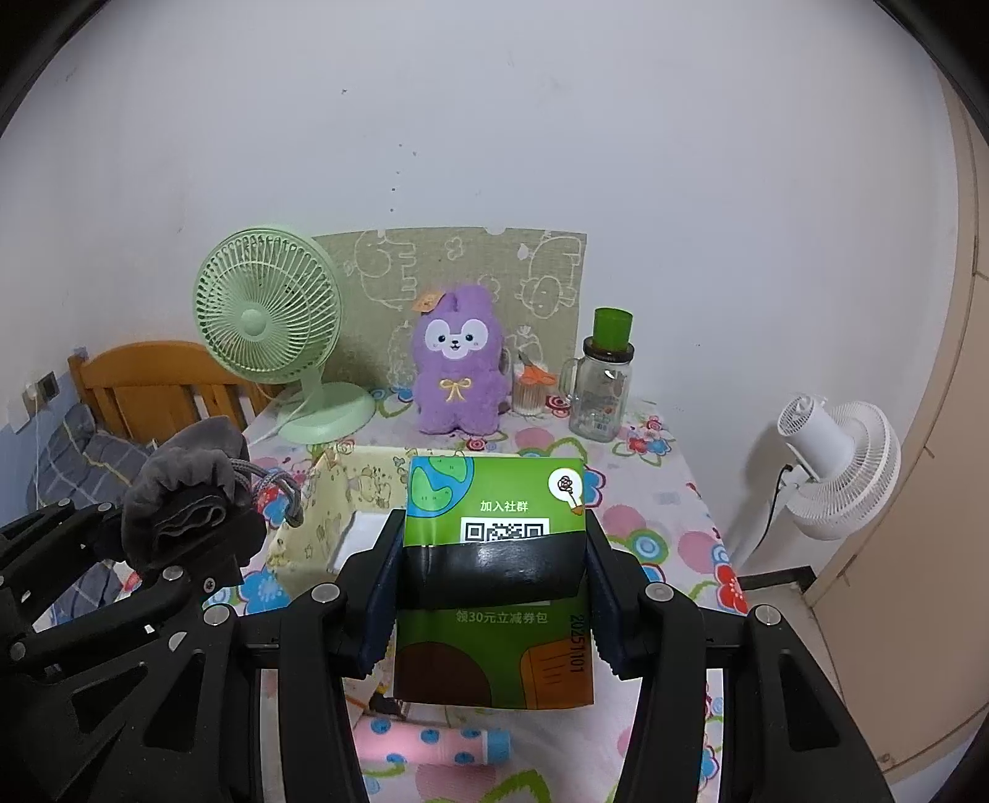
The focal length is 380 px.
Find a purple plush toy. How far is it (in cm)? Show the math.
Location: (458, 388)
Opposite edges: (415, 361), (500, 359)
Apparent size = √((500 − 415)² + (361 − 359)²) = 85 px
True size ≈ 12.6 cm
Distance = focal length × true size ÷ apparent size = 380 × 12.6 ÷ 85 = 56.3 cm
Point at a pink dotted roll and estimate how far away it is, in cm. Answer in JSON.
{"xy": [379, 737], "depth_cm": 19.7}
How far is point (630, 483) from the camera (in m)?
0.474
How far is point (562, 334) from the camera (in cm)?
61.9
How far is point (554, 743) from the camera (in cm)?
21.3
